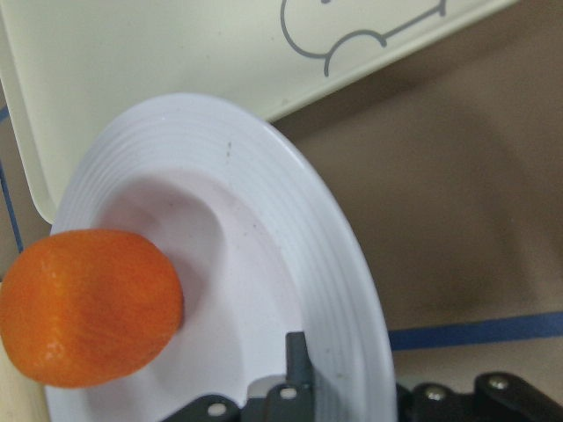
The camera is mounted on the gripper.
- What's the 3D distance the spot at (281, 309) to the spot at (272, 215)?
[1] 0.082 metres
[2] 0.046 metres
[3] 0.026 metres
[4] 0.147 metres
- [2]
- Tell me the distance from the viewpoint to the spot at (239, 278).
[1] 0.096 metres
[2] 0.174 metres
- [2]
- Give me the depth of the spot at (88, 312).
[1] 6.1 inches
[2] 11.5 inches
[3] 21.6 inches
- [1]
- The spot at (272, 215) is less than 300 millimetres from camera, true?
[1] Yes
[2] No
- [1]
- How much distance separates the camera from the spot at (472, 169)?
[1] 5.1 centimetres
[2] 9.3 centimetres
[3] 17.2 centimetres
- [3]
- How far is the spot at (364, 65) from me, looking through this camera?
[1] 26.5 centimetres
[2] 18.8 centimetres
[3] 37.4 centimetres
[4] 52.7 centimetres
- [2]
